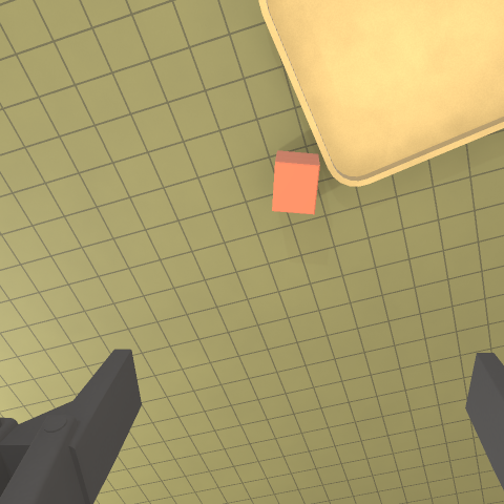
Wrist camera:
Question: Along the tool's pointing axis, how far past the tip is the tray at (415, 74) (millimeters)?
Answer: 173

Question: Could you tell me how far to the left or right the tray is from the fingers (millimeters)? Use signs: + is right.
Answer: +65

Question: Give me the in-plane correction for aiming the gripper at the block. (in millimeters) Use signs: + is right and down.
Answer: (-5, -21)

